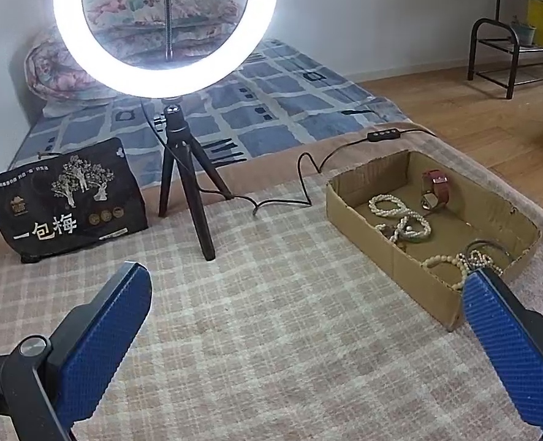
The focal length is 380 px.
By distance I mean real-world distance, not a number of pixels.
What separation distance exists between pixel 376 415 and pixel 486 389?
11.4 centimetres

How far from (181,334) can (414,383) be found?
254 millimetres

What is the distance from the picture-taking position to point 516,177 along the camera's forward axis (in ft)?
3.581

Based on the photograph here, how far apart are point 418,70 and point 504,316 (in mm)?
2235

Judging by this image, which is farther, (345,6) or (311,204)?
(345,6)

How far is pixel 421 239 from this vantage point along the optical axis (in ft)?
1.577

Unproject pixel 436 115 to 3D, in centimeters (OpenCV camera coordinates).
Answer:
(73.1, -45.3, 151.9)

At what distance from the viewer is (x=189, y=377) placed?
1.206 ft

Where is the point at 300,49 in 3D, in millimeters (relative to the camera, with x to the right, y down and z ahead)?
(134, -827, 1698)

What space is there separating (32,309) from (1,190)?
0.579ft

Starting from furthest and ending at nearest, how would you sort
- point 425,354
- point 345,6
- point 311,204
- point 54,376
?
point 345,6, point 311,204, point 425,354, point 54,376

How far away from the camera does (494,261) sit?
0.421 m

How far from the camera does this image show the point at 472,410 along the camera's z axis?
0.293 metres

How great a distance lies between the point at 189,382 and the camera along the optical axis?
363 millimetres

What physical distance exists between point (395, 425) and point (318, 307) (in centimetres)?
16.5

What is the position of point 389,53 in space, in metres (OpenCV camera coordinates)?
(0.644, -0.906, 1.854)

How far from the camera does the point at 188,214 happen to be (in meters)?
0.585

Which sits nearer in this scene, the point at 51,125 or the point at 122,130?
the point at 122,130

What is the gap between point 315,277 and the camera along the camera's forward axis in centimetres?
46.3

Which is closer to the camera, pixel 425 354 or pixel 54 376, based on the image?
pixel 54 376

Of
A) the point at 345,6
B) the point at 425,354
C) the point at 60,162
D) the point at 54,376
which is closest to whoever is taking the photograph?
the point at 54,376

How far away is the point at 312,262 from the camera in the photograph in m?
0.483

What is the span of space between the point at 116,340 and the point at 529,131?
1.729 metres
